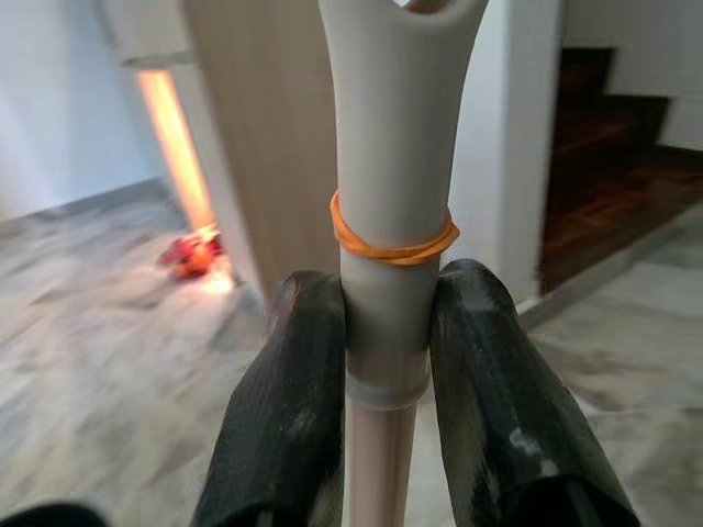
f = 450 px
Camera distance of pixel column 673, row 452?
887 millimetres
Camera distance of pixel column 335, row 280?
92 millimetres
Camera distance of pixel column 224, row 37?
957 millimetres
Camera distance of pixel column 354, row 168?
73 millimetres
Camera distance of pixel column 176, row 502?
932 millimetres
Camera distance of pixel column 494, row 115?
921 millimetres
